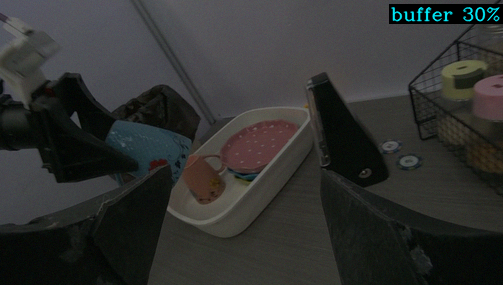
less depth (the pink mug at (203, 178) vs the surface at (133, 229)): surface at (133, 229)
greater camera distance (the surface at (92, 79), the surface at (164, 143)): surface at (92, 79)
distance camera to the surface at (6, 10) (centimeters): 65
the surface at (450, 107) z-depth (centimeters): 36
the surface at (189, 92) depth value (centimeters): 105
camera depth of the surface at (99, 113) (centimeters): 36
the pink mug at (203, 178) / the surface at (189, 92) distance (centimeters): 54
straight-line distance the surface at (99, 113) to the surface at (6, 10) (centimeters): 57
